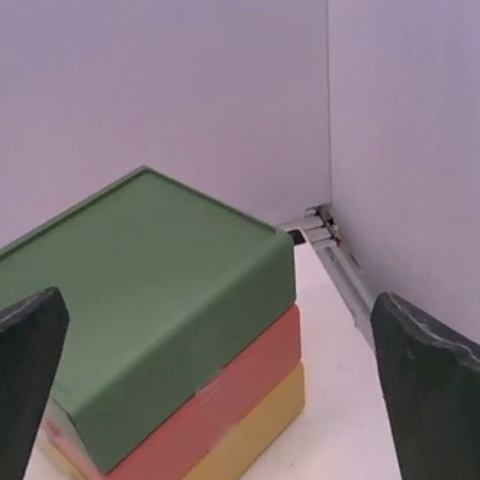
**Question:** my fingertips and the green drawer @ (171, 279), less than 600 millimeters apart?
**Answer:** yes

